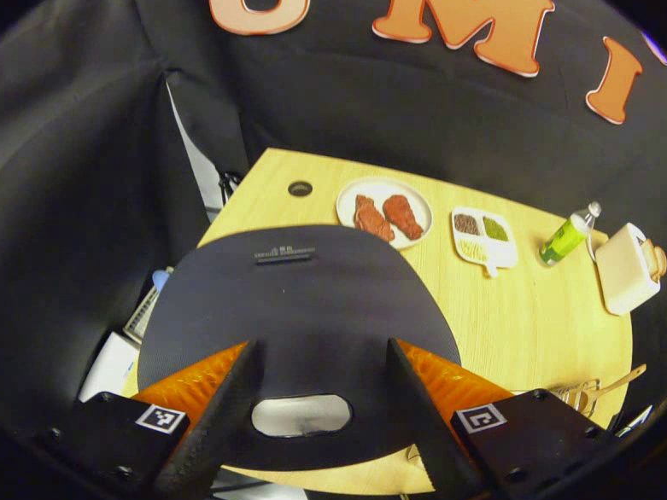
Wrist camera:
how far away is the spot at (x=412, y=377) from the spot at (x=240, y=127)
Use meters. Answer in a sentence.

A straight line from the spot at (x=240, y=127) to the spot at (x=412, y=377) would be 0.909 meters long.

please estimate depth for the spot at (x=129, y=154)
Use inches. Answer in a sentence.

The z-distance from the camera to the spot at (x=129, y=154) is 24.0 inches.

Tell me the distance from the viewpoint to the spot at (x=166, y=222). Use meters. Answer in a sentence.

The spot at (x=166, y=222) sits 0.994 meters from the camera.

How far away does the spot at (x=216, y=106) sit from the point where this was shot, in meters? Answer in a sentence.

The range from the camera to the spot at (x=216, y=106) is 0.711 meters.

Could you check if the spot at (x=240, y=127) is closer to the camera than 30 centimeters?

No

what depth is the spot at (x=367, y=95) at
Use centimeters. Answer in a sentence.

The spot at (x=367, y=95) is at a depth of 51.7 centimeters.

